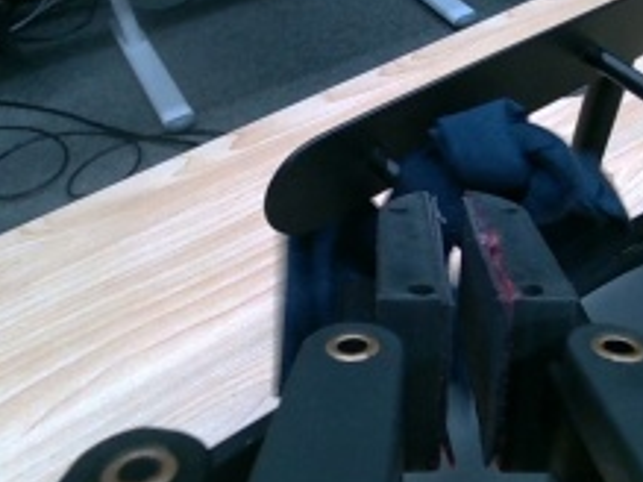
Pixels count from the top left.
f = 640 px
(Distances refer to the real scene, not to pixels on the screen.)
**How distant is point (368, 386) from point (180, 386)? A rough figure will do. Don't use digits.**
Twenty-seven centimetres

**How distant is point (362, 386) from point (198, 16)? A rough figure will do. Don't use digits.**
One hundred seventy-eight centimetres

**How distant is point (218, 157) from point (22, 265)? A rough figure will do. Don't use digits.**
Thirteen centimetres

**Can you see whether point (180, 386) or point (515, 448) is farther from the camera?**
Point (180, 386)

